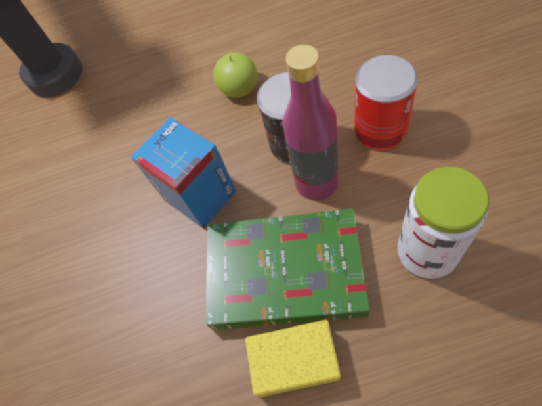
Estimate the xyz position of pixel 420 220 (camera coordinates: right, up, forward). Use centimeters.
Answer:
(14.4, -1.7, 43.2)

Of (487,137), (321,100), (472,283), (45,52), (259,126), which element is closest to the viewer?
(321,100)

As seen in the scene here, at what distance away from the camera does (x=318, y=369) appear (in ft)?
1.55

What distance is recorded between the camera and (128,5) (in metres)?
0.85

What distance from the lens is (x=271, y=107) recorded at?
54.6cm

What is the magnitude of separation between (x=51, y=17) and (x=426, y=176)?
790 mm

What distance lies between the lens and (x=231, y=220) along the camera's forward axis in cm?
60.9

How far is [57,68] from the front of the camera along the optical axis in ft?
2.45

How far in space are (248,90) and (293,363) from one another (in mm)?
399

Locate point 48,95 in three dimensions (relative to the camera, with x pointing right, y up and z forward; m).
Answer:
(-0.375, 0.182, 0.759)

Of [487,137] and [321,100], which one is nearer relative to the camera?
[321,100]

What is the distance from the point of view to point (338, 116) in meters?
0.66

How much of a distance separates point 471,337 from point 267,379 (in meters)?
0.23

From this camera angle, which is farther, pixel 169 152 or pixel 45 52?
pixel 45 52

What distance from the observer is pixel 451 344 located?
498mm

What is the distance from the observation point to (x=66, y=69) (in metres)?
0.74

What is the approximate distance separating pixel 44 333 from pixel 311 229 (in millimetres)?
367
